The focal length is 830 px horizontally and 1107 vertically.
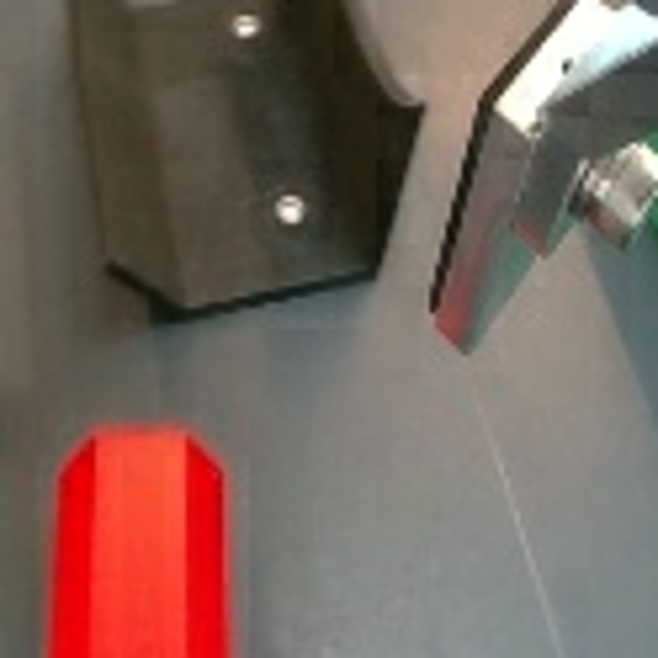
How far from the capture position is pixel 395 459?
29.8 cm

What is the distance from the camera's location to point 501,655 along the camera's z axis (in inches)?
10.91

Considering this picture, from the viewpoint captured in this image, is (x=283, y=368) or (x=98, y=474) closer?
(x=98, y=474)

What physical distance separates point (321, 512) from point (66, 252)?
0.396ft

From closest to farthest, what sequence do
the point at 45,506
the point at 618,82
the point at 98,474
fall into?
the point at 618,82, the point at 98,474, the point at 45,506

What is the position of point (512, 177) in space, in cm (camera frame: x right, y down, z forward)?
(2.6, -1.6, 12.1)

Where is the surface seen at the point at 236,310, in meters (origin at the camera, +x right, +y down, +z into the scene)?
(-0.035, -0.005, 0.309)

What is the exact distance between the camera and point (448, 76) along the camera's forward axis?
1.231ft

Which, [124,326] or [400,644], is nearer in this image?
[400,644]

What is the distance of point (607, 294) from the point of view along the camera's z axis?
34.1cm

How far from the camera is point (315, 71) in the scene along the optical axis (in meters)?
0.344

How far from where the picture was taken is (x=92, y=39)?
12.12 inches

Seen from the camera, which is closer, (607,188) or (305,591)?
(607,188)

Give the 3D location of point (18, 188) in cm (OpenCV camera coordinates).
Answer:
(-12.3, -4.2, 31.5)

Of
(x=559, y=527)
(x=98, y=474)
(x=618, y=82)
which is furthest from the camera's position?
(x=559, y=527)

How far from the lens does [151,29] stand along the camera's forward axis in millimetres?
350

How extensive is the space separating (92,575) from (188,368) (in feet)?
0.289

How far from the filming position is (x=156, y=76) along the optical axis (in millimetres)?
340

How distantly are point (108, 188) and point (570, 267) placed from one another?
7.25 inches

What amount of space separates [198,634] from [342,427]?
92 mm

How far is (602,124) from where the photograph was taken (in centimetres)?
11.0

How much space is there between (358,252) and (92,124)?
106 mm

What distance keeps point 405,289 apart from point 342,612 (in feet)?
0.326
